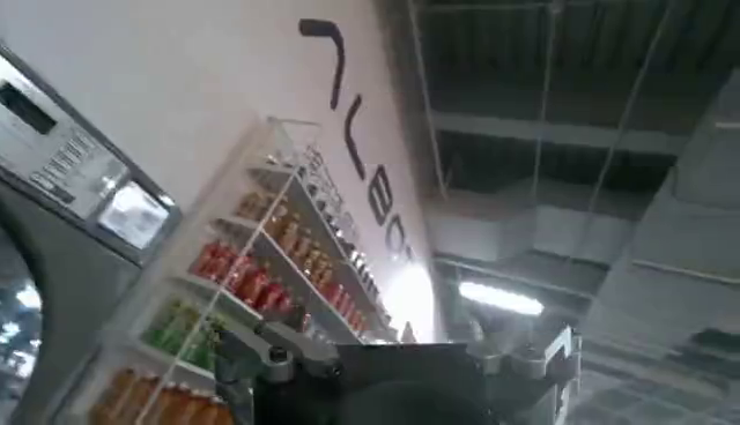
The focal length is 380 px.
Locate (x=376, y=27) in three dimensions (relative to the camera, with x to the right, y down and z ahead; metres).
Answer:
(0.022, -1.088, 2.143)

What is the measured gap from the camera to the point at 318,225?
5.522 feet

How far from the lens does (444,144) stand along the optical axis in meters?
3.098

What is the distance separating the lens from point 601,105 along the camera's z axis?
2.129m

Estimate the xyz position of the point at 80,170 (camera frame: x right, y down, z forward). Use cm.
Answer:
(-37.2, -6.0, 47.5)

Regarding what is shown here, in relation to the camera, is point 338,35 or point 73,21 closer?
point 73,21

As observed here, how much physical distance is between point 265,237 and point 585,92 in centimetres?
202.7

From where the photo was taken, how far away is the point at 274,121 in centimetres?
157.5

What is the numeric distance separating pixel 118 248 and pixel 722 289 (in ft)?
9.885

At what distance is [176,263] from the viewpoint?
1.314 metres

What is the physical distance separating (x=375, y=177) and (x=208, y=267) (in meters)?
1.404

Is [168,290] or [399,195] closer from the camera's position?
[168,290]

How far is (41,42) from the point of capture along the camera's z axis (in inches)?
35.89

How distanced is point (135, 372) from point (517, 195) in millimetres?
2655

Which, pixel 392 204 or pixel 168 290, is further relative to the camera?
pixel 392 204

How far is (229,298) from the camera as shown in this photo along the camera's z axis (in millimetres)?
1290

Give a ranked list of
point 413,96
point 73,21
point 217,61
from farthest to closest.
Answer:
point 413,96 → point 217,61 → point 73,21

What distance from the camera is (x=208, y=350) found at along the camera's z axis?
1.295 meters

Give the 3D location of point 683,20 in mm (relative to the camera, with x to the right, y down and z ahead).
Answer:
(1572, -996, 1882)

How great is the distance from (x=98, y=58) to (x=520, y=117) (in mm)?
2087

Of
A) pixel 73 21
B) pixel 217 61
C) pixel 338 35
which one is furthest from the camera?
pixel 338 35

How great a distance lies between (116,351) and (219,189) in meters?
0.634

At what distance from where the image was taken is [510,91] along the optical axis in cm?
244.1
